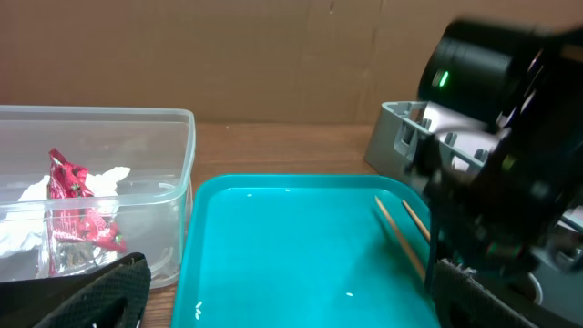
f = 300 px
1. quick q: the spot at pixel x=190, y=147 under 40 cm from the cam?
Yes.
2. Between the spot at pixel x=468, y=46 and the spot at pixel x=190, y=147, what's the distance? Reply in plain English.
It comes to 24.1 cm.
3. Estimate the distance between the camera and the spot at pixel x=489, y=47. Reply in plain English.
Approximately 18.5 cm.
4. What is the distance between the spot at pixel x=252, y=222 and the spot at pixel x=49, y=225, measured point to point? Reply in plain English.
About 19.1 cm apart.
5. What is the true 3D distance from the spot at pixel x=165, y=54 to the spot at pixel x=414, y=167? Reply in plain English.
I get 45.2 cm.
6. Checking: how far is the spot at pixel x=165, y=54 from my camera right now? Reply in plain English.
About 51.6 cm from the camera.
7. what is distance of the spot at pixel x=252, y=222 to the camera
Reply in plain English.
35.2 cm.
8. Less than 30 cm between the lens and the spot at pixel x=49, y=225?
Yes.
